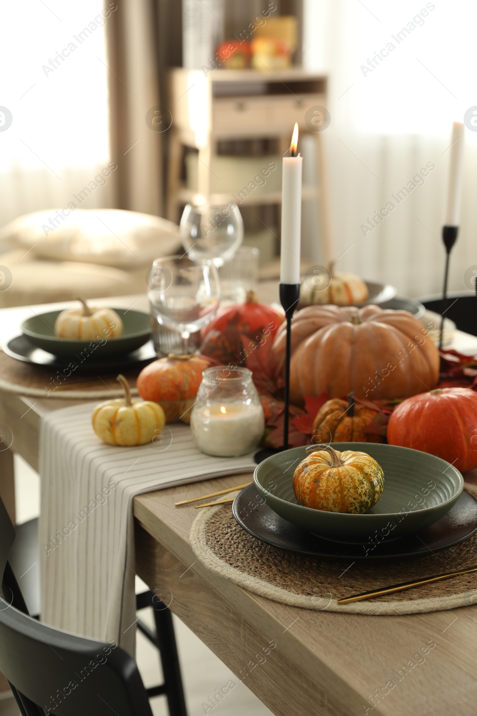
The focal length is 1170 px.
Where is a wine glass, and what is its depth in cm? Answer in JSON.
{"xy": [181, 302], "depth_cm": 159.2}
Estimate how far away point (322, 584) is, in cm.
109.3
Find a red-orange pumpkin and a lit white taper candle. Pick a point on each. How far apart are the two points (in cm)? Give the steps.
Red-orange pumpkin: pixel (356, 353), depth ≈ 143.3 cm
Lit white taper candle: pixel (291, 214), depth ≈ 127.3 cm
Gap across the image ≈ 17.3 cm
Depth gap = 143.3 − 127.3 = 16.0 cm
Straight-line distance = √(gap across the image² + depth gap²) = √(17.3² + 16.0²) = 23.6 cm
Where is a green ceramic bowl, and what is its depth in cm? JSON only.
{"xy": [395, 507], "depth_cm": 118.0}
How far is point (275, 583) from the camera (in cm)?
109.2
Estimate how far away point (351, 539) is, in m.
1.121
